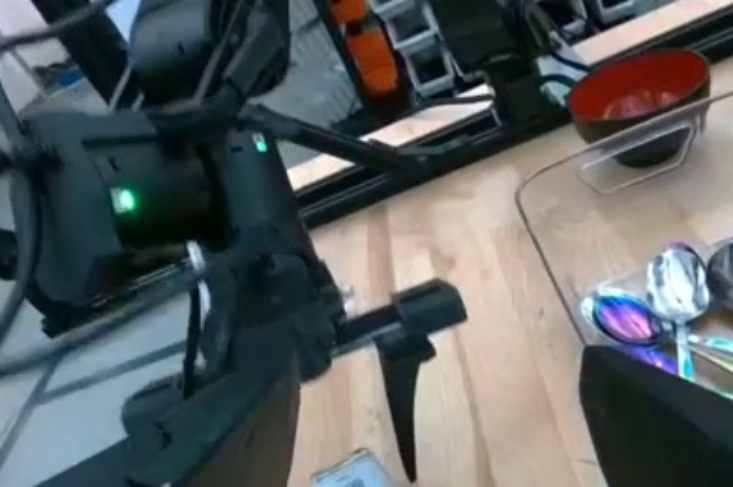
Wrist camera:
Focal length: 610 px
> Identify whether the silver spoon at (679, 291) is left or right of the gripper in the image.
right
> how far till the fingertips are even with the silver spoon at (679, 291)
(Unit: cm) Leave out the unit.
25.3
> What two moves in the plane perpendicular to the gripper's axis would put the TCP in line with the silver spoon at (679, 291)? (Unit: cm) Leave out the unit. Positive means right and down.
17.6, 9.2
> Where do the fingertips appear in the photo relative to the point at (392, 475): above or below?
above
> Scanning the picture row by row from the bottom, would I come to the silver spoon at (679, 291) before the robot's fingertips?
no
